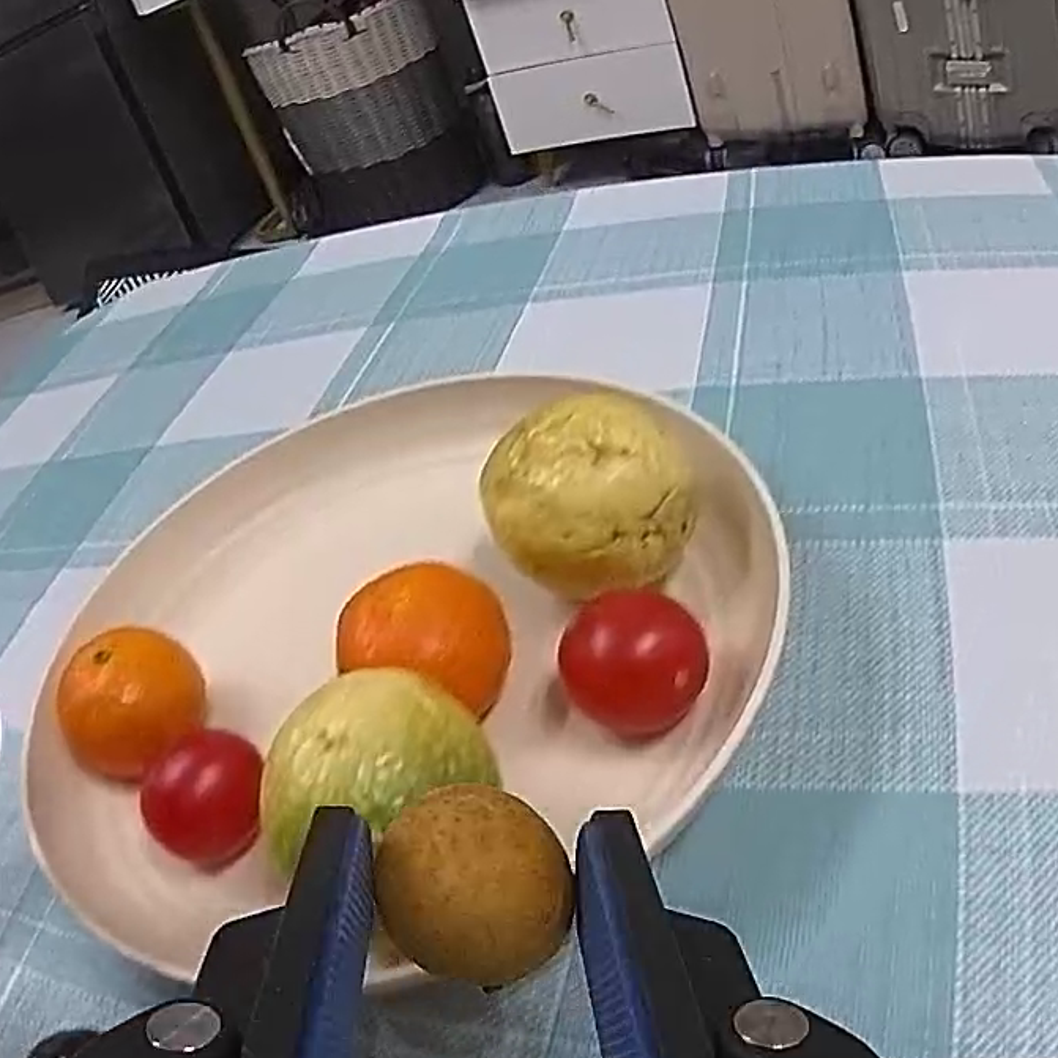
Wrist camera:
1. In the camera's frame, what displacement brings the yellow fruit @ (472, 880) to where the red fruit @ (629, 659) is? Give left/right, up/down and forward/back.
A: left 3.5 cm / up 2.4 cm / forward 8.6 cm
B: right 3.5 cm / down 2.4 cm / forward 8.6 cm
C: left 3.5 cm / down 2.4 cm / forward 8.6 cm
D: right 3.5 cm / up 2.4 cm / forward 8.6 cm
D
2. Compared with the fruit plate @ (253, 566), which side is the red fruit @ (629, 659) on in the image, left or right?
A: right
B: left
A
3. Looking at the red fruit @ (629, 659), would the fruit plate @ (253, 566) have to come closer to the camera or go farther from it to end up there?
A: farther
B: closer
B
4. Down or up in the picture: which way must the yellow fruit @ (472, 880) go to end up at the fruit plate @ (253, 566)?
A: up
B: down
A
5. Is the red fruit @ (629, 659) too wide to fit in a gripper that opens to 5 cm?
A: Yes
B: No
B
